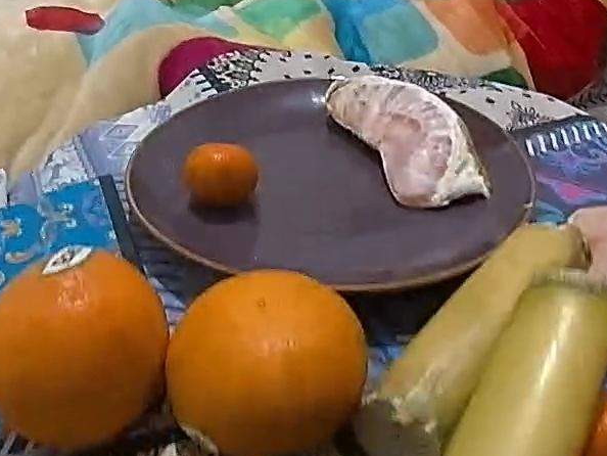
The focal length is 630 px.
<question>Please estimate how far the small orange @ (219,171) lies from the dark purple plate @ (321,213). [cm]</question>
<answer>5.1 cm</answer>
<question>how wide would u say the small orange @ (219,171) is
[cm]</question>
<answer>3.4 cm</answer>
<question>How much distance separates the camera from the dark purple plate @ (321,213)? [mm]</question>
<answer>284 mm</answer>
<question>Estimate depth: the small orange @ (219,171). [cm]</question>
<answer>27.5 cm</answer>
